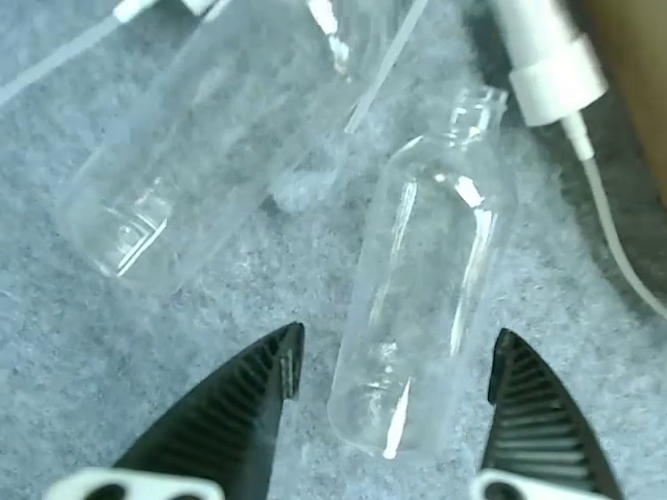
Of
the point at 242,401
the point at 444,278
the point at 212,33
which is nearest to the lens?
the point at 242,401

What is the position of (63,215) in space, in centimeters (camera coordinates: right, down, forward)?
(-9.4, -1.2, 15.6)

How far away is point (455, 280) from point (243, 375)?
91 millimetres

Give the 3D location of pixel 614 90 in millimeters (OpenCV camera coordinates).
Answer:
(86, -51, 151)

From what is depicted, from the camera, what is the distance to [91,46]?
0.462ft

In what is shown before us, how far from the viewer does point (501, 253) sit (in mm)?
167

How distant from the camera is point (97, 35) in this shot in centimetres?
14.0

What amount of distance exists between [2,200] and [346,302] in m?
0.119

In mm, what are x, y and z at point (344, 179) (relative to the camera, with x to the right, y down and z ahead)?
(0, -24, 156)

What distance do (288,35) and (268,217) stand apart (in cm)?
5.7

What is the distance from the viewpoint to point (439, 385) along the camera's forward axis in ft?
0.600

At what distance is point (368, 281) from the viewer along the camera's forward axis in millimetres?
169

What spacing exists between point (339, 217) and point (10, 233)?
0.110 meters

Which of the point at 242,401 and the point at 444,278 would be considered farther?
the point at 444,278

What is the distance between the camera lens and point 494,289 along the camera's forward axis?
17.1 cm

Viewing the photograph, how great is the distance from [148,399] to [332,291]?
0.272 ft

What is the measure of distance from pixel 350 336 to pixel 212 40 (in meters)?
0.110

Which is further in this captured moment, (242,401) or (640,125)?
(640,125)

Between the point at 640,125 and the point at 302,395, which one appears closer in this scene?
the point at 640,125

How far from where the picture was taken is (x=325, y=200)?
0.158 meters

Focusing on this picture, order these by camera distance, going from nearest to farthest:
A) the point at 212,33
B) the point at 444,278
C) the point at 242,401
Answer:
the point at 242,401, the point at 212,33, the point at 444,278

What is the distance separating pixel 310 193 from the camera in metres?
0.157

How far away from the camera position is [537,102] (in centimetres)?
13.5
